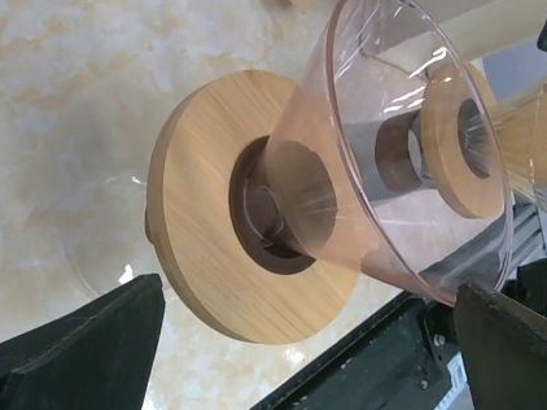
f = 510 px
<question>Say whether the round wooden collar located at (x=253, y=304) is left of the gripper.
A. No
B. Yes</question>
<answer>B. Yes</answer>
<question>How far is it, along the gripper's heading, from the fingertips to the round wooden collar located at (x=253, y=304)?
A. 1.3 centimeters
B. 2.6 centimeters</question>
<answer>B. 2.6 centimeters</answer>
